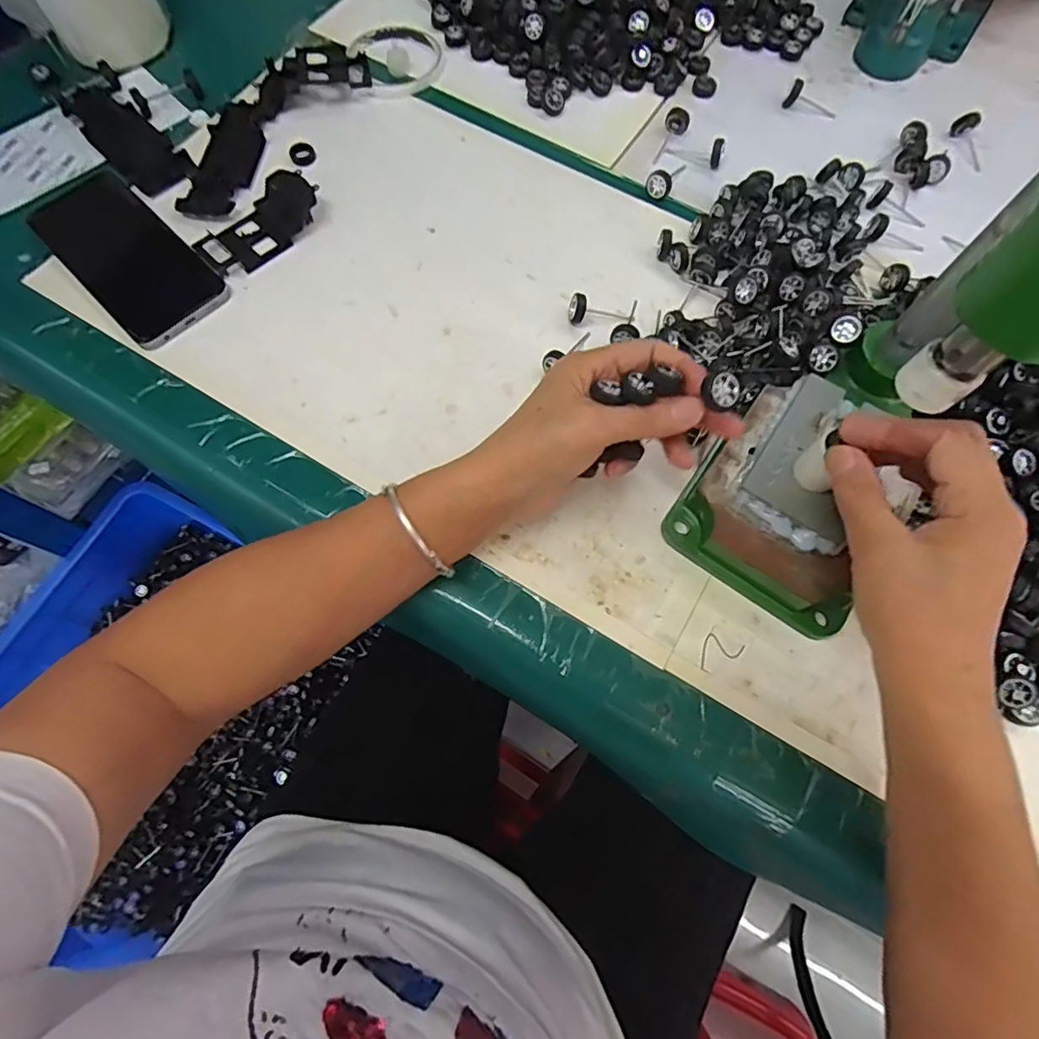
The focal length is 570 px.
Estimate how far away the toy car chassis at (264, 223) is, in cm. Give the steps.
Endpoints: (215, 269), (310, 183)
Actual span ≈ 9.5 cm
Span in pixels = sqrt((310 - 215)^2 + (269 - 183)^2) = 128 px
Depth = focal length * actual span / span in pixels = 570 * 9.5 / 128 = 42.3 cm
